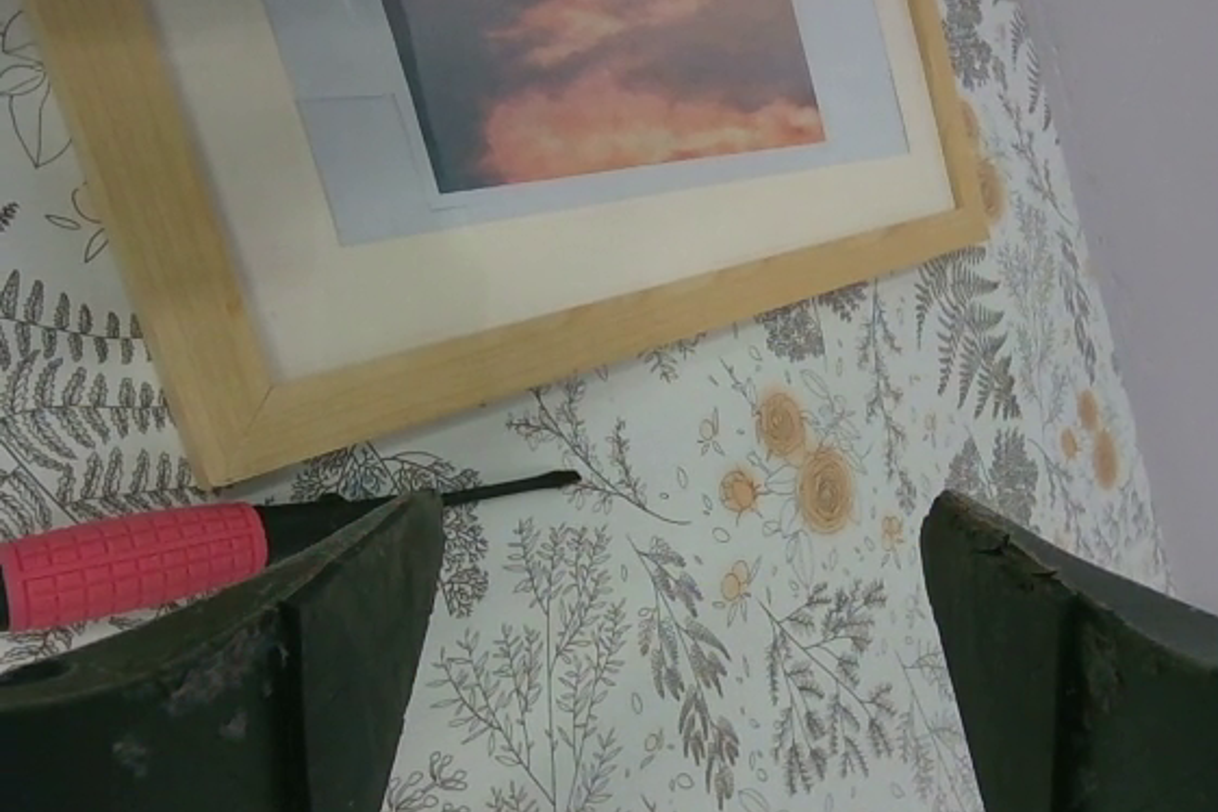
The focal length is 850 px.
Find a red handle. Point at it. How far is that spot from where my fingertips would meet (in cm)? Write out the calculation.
Where the fingertips would meet: at (678, 511), depth ≈ 14.9 cm
Red handle: at (83, 572), depth ≈ 18.5 cm
Ahead = object depth − fingertip depth = 18.5 − 14.9 = 3.6 cm
Right of the fingertips ≈ -13.1 cm
Down from the fingertips ≈ 1.8 cm
Distance = √(ahead² + right² + down²) = √(3.6² + (-13.1)² + 1.8²) = 13.7 cm
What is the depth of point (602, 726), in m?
0.297
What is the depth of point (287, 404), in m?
0.231
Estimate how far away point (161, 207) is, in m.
0.219
